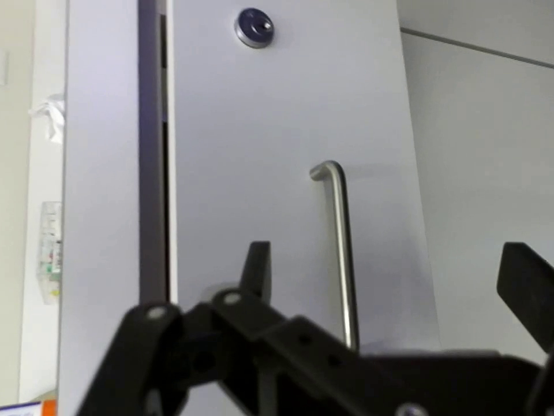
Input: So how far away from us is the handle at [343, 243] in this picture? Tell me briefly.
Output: Along the camera's viewing axis, the handle at [343, 243] is 20.6 cm out.
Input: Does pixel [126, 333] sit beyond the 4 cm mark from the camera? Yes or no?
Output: yes
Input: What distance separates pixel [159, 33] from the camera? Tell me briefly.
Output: From where the picture was taken, pixel [159, 33] is about 27.0 cm away.
